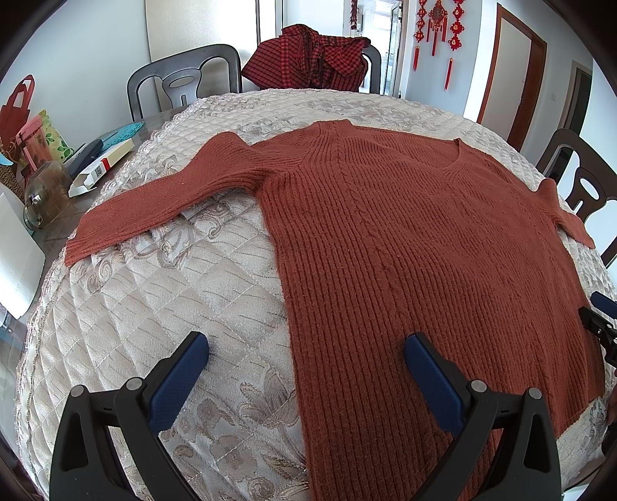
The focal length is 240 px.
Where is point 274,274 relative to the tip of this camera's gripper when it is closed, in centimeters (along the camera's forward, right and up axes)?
(0.3, -1.7, 2.9)

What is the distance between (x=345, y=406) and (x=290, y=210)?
4.73 inches

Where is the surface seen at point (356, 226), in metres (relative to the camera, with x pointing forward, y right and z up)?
(0.146, 0.033, 0.024)

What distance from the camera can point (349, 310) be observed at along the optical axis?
113mm

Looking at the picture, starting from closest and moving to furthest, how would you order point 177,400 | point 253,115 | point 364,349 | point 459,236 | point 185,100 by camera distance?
point 177,400 → point 364,349 → point 459,236 → point 253,115 → point 185,100

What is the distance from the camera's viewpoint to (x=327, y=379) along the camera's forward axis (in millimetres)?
94

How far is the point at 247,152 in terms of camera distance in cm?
18.4

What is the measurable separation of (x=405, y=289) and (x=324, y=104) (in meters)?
0.389

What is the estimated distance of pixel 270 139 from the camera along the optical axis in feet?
0.762

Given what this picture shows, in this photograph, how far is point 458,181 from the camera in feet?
0.647

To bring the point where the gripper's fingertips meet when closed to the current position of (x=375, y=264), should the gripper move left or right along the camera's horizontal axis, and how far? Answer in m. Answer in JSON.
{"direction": "right", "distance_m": 0.040}

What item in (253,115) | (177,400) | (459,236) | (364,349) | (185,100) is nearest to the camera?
(177,400)

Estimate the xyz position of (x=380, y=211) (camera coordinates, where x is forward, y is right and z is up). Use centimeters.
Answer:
(15.7, 5.3, 3.7)

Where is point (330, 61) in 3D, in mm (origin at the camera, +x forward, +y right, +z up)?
(545, 82, 643)

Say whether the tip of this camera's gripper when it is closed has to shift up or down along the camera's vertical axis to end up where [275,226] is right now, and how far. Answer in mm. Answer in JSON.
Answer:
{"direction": "up", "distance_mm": 59}

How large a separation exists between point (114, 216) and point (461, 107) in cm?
256.3

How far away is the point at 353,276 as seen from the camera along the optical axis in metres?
0.124

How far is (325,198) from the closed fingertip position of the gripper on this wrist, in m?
0.089

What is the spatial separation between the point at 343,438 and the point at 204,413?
0.062m

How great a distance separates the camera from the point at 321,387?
0.092 m

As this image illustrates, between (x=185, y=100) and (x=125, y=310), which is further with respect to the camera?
(x=185, y=100)

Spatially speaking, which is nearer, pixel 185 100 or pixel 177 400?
pixel 177 400

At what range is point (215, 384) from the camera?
94 mm

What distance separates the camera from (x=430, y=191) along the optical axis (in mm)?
180

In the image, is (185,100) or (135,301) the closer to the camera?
(135,301)

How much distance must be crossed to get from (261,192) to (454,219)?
0.153 meters
